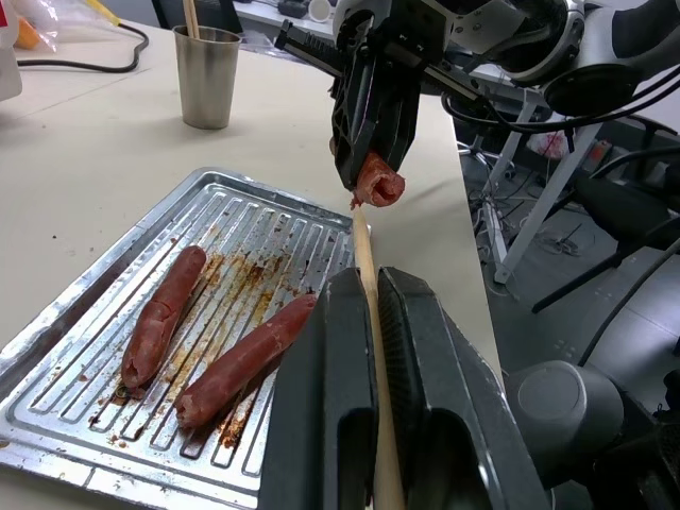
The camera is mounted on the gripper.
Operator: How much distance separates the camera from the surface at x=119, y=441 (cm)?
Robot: 16.0 cm.
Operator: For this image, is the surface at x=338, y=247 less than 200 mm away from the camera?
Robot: No.
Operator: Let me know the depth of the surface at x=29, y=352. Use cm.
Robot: 17.5 cm.
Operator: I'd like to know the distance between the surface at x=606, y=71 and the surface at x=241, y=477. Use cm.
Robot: 35.3 cm.
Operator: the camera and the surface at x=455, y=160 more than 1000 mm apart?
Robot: No.
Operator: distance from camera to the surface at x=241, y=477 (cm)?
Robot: 16.0 cm.
